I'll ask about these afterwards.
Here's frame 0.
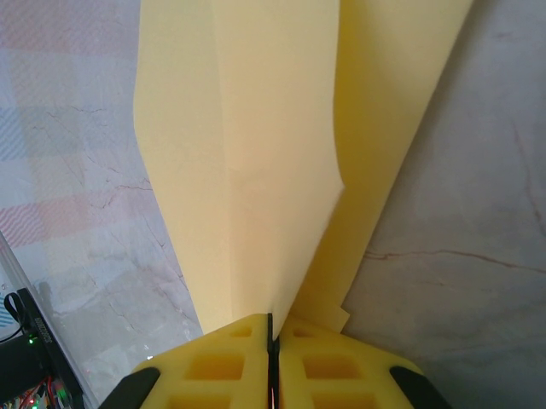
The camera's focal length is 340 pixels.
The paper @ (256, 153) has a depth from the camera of 81 millimetres.
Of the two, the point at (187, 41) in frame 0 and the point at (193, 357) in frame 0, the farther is the point at (187, 41) in frame 0.
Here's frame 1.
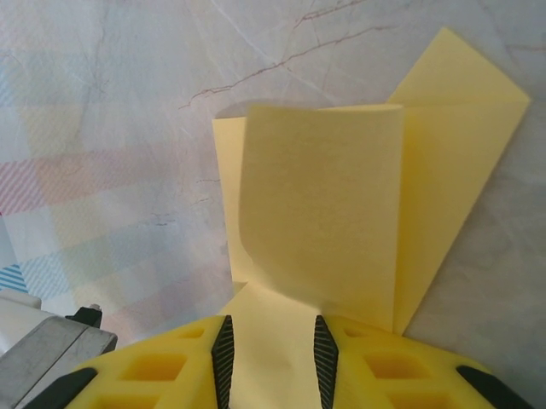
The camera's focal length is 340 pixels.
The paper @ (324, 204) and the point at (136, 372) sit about 53 millimetres from each other.
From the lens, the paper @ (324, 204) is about 79 millimetres away.
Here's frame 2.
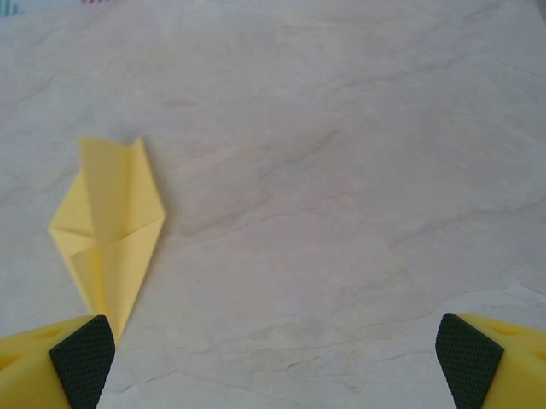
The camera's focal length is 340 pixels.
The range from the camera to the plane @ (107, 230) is 305 millimetres.
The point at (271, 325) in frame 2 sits 281 millimetres from the camera.
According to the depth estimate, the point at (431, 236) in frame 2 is 293 millimetres from the camera.
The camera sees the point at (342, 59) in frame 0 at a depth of 60 millimetres.
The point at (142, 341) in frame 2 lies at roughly 288 millimetres from the camera.
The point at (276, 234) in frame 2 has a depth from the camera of 309 millimetres.
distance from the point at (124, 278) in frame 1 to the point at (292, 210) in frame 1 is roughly 149 millimetres
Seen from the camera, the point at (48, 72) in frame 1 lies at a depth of 192 millimetres.
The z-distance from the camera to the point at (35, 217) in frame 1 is 338 millimetres.
